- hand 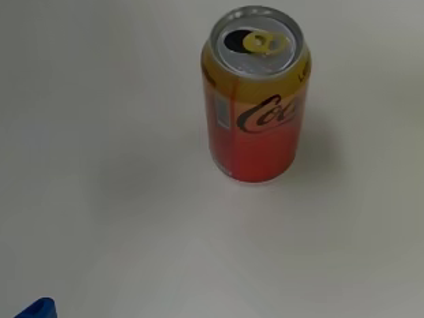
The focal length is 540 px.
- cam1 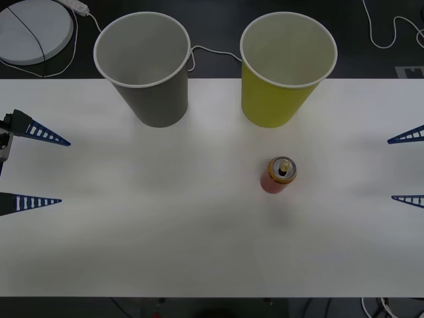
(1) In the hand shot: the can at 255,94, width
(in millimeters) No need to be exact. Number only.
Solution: 60
